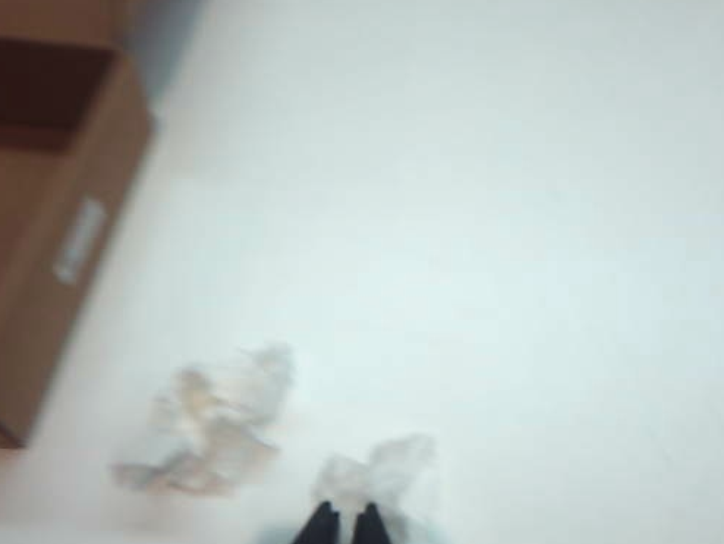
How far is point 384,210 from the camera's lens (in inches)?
14.10

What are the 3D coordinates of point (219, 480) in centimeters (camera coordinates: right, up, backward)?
(-5.9, -8.6, -28.2)

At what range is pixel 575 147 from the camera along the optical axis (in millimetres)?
382

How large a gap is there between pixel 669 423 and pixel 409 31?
28.9 cm

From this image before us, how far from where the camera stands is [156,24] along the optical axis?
1.445 ft

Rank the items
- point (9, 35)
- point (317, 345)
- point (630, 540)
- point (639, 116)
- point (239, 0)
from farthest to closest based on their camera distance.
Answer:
point (239, 0) → point (639, 116) → point (9, 35) → point (317, 345) → point (630, 540)

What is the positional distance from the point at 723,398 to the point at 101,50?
0.342m

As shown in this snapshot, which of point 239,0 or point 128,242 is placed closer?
point 128,242

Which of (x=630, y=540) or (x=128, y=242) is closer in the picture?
(x=630, y=540)

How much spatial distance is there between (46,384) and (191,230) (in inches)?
3.91

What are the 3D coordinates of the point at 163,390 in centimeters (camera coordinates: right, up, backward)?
(-8.8, -5.3, -30.6)

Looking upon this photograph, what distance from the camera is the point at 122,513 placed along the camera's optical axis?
277mm

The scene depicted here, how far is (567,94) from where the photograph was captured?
0.405 meters

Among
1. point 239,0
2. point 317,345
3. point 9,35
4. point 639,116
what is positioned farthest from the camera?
point 239,0

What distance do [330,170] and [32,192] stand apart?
6.10 inches

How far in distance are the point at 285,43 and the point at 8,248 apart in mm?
202

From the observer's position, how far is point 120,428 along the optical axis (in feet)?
0.972

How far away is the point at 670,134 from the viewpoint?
0.387 meters

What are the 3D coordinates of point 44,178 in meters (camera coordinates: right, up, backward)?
(-0.168, 0.050, -0.370)

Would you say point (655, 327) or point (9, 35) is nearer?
point (655, 327)

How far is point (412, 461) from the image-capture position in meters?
0.283

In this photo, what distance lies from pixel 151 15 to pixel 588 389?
356 mm

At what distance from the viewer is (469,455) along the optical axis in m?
0.286
